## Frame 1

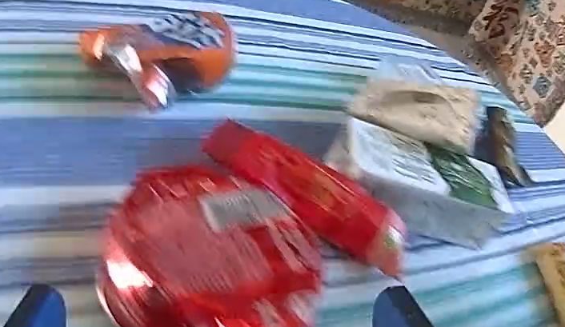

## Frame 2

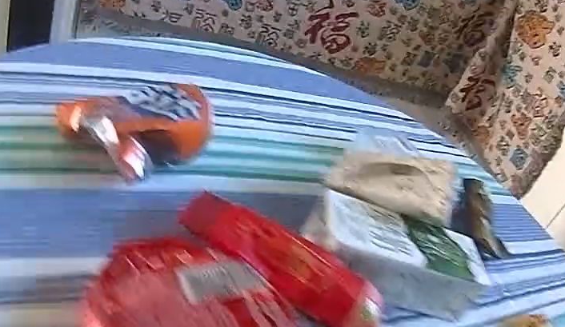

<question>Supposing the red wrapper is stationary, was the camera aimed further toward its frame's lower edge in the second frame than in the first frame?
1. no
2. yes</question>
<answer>1</answer>
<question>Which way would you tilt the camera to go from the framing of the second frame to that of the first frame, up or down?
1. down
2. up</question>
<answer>1</answer>
